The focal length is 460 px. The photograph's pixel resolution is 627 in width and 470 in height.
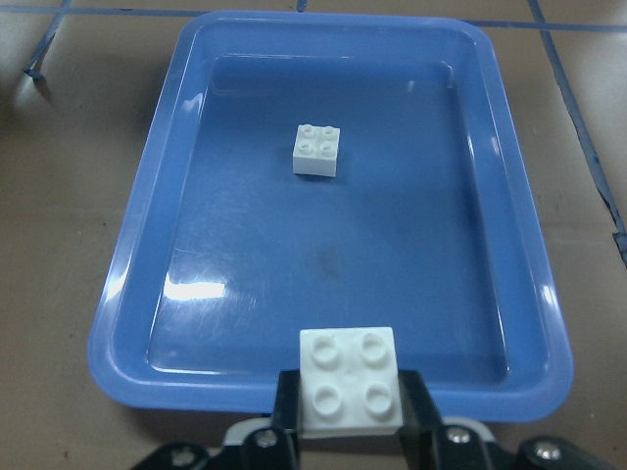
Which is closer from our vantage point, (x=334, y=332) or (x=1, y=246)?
(x=334, y=332)

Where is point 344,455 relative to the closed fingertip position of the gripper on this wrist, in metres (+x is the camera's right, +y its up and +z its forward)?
(0.004, -0.061, 0.085)

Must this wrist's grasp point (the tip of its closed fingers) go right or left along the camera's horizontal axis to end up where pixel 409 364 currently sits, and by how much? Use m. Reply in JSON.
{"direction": "right", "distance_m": 0.044}

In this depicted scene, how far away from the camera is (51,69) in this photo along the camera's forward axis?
405 mm

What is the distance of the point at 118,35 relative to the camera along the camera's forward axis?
43.1 centimetres

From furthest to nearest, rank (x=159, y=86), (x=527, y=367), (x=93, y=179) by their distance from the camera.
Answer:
(x=159, y=86)
(x=93, y=179)
(x=527, y=367)

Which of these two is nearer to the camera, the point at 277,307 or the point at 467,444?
the point at 467,444

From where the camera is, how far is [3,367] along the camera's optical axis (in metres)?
0.267

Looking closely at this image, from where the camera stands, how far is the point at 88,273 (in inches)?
11.80

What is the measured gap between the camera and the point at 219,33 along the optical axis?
403mm

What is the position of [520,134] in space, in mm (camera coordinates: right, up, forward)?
(167, 82, 372)

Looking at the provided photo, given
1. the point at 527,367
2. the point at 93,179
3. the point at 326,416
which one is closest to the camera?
the point at 326,416

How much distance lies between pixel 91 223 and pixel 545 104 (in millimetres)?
376

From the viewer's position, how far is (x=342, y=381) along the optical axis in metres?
0.145

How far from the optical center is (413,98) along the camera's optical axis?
0.389 meters

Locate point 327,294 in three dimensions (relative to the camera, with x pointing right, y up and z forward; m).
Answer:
(0.008, -0.038, 0.293)

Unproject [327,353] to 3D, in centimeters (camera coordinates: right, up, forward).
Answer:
(0.4, -3.9, 14.9)

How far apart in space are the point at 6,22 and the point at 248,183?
32.1cm

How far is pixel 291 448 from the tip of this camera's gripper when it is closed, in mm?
53

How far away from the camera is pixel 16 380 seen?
0.863 ft

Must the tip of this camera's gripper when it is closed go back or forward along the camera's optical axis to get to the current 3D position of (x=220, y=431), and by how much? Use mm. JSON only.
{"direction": "forward", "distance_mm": 90}

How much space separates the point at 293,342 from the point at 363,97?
0.222 meters

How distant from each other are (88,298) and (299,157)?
0.553 feet

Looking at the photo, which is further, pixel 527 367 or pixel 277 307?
pixel 277 307

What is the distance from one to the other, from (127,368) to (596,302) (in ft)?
0.946

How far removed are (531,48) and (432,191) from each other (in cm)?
20.9

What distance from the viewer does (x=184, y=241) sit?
1.024 ft
